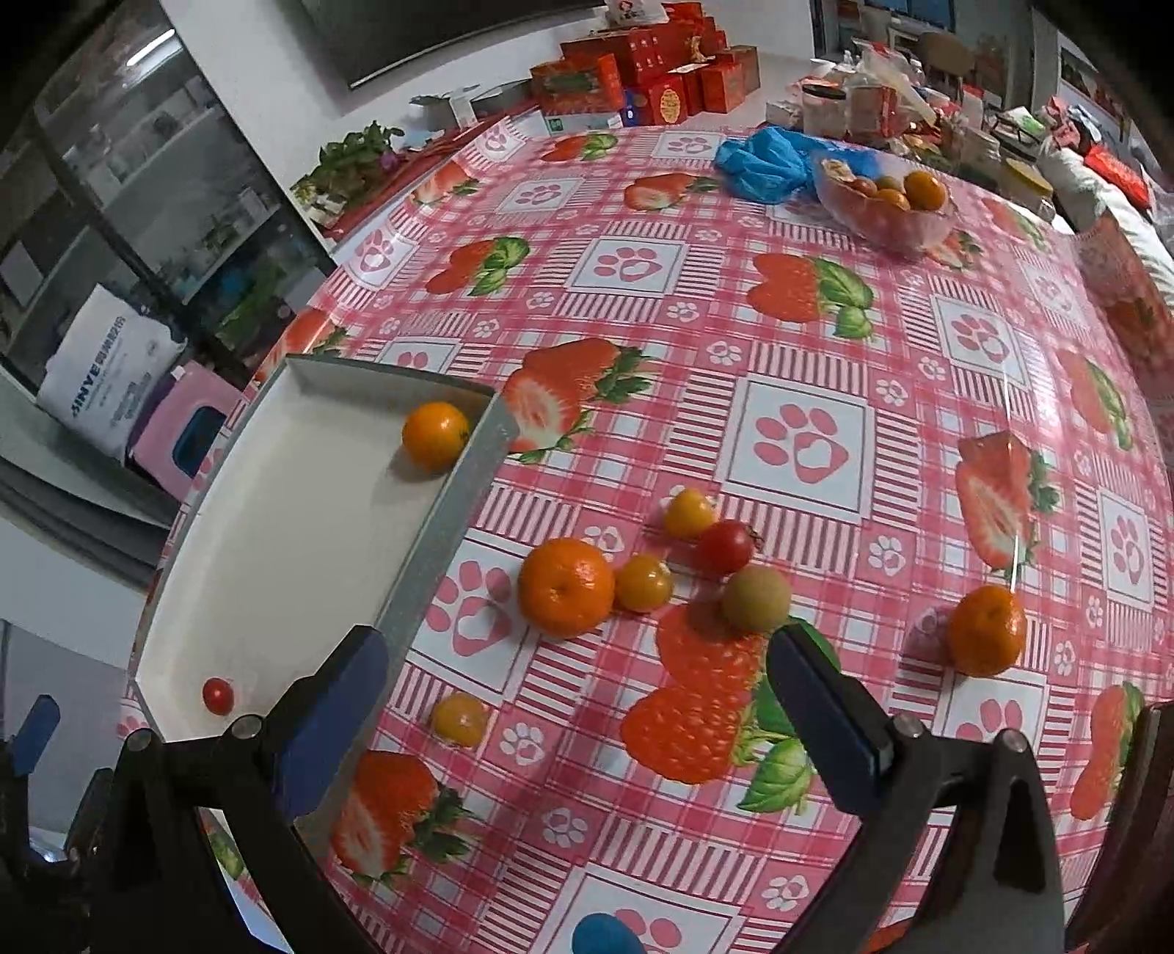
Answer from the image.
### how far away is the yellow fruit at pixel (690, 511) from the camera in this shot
Somewhere near 181 mm.

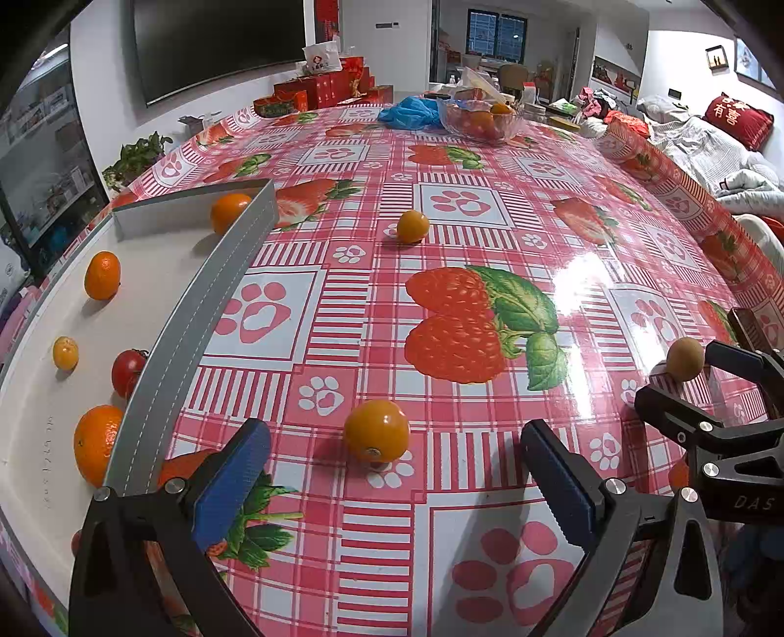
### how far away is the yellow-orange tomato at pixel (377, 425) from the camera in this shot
Somewhere near 96 mm.

